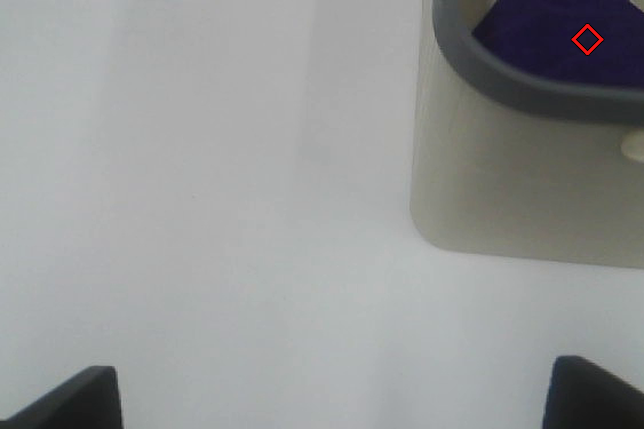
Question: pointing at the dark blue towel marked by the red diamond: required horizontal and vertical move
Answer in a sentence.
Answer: Move 8.4 inches right and 2.7 inches up.

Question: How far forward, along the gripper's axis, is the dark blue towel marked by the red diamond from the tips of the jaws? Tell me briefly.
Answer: 15.3 inches in the pointing direction.

